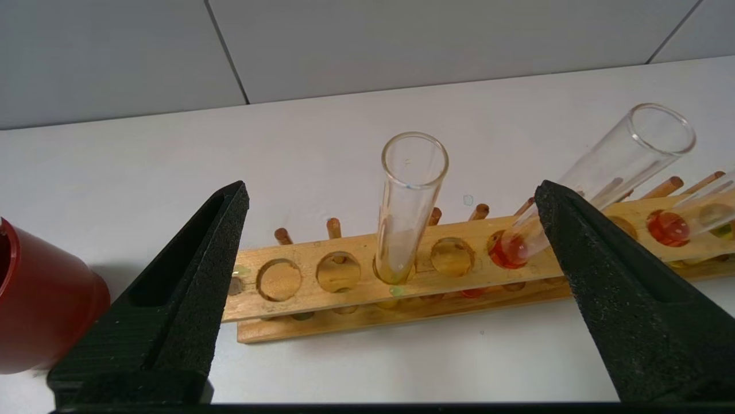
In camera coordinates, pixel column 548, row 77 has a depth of 371 mm.
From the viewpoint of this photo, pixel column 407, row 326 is 263 mm away.
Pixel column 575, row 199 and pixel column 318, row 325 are 192 mm apart.
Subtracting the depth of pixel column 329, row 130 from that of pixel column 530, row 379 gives -99 mm.
